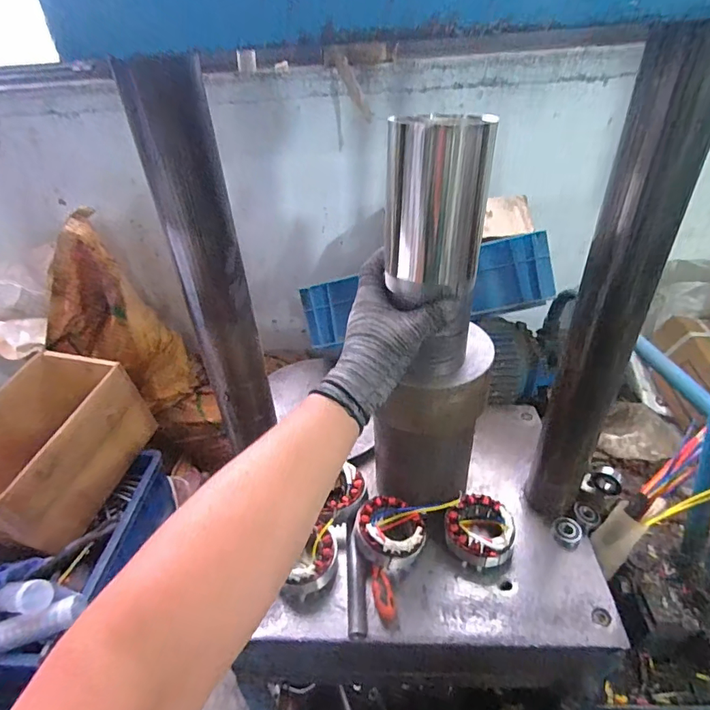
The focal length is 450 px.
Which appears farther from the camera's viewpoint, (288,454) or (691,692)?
(691,692)

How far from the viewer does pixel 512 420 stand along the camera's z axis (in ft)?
2.548

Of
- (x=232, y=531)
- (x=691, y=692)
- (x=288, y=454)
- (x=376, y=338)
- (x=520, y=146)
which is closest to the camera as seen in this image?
(x=232, y=531)

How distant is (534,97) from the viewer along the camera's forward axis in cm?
88.6

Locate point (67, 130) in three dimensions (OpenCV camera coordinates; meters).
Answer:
(-0.605, -0.473, 0.954)

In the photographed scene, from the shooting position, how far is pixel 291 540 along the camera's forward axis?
332 millimetres

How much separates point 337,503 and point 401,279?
12.49 inches

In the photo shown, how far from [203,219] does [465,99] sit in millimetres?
708

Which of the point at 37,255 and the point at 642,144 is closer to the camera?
the point at 642,144

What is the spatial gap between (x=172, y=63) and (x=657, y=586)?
818 millimetres

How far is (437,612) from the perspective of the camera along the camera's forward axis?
528 millimetres

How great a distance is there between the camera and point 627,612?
0.613m

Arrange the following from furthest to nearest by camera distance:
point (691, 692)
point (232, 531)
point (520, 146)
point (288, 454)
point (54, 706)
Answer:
1. point (520, 146)
2. point (691, 692)
3. point (288, 454)
4. point (232, 531)
5. point (54, 706)

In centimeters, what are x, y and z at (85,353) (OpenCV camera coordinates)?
(-60.3, -0.4, 101.3)

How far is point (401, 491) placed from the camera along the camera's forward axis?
24.00 inches

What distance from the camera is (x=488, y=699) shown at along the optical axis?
29.08 inches

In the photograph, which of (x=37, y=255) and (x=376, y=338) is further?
(x=37, y=255)

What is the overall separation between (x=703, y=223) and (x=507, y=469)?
2.386 feet

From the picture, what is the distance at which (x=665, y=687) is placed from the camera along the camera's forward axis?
2.033ft

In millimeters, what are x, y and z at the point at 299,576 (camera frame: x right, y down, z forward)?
(-65, 258, 529)

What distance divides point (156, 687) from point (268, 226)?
0.911 metres

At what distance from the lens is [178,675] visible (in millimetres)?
259

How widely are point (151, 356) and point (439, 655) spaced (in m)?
0.869
